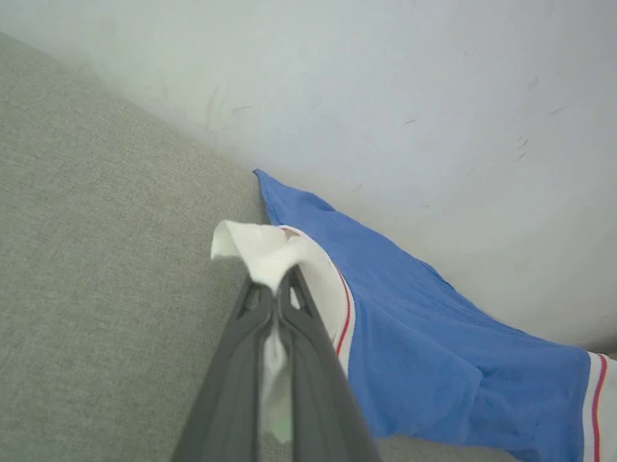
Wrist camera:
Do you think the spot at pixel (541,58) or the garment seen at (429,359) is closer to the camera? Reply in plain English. Of the garment seen at (429,359) and the spot at pixel (541,58), the one nearer the lens is the garment seen at (429,359).
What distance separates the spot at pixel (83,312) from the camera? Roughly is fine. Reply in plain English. From where the picture was taken, the spot at pixel (83,312) is about 166 mm away.
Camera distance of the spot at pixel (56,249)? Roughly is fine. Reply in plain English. The range from the camera to the spot at pixel (56,249) is 175 mm.
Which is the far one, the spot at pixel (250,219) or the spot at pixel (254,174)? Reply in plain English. Ranking the spot at pixel (250,219) and the spot at pixel (254,174) by depth, the farther comes out as the spot at pixel (254,174).
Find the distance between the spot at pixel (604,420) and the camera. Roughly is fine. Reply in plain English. The depth of the spot at pixel (604,420) is 291 mm.
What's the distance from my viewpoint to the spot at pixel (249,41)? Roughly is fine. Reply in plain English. Relative to the camera, the spot at pixel (249,41) sits at a depth of 368 mm.
